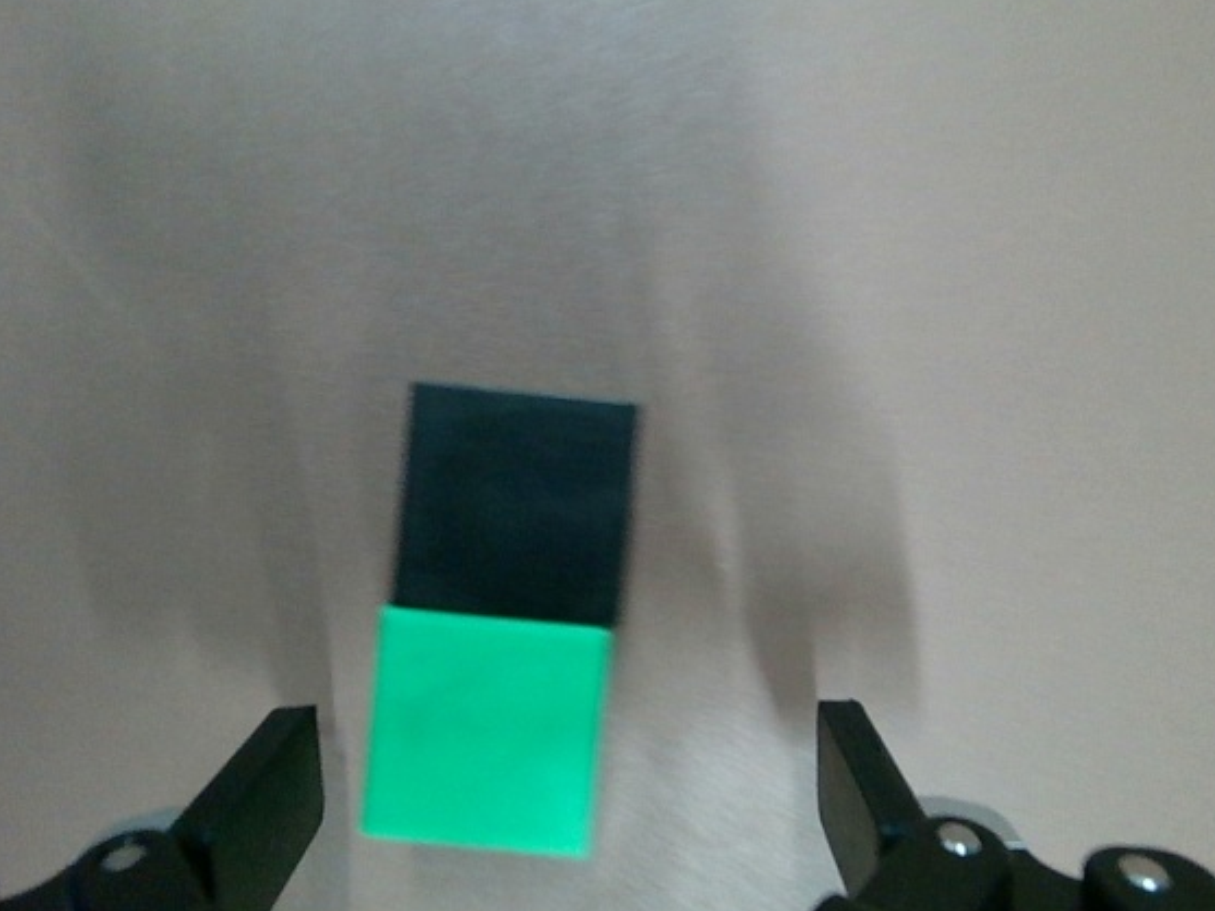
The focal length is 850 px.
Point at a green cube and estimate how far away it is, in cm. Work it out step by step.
Pixel: (491, 702)
Opposite edges: (473, 845), (496, 618)
Apparent size = sqrt((496 - 473)**2 + (845 - 618)**2) = 228 px
Physical size ~ 3.4 cm
Distance = focal length * physical size / apparent size = 850 * 3.4 / 228 = 12.7 cm
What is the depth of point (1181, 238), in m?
0.162
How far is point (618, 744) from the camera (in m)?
0.159
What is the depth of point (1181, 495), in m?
0.161
